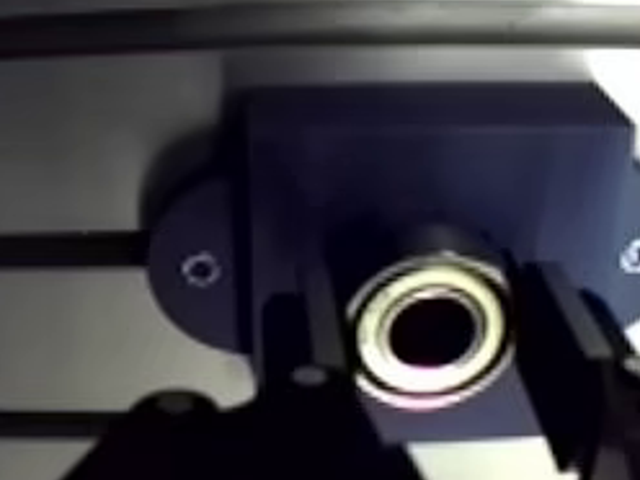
Give the depth of the bearing @ 434,329 relative to the camera.
Answer:
About 7.2in
The bearing @ 434,329 from the dark housing @ 440,171, distance?
Answer:
About 1.1in
Farther one, the point at 65,249 or the dark housing @ 440,171?
Answer:
The point at 65,249
For the point at 161,269 and the point at 440,272, how much farther from the camera is the first?
Answer:
About 1.3in
Find the real distance, not the image one, between the point at 440,272 and the point at 347,316.
Answer:
About 0.7in
What's the z-distance of the point at 184,153 from the camera?
Answer:
About 8.2in
